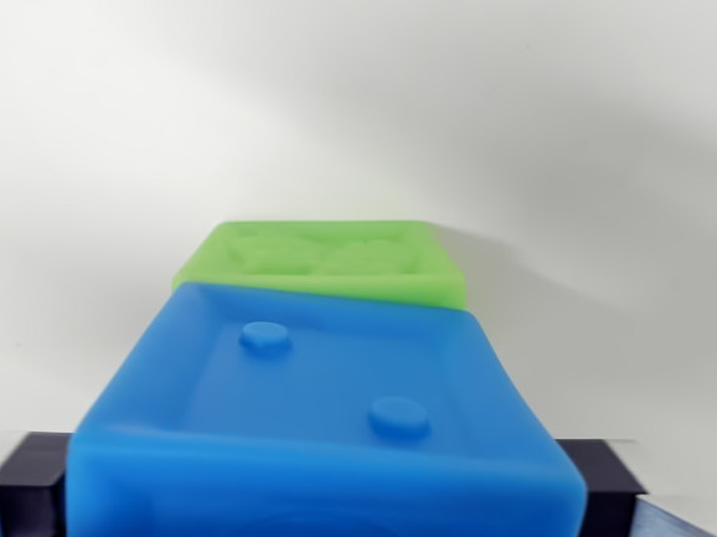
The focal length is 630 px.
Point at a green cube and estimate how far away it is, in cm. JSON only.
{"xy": [392, 261], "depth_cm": 13.4}
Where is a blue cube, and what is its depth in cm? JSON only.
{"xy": [279, 437], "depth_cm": 7.2}
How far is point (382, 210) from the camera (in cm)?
16.3
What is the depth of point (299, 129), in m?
0.16
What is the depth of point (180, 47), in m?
0.15
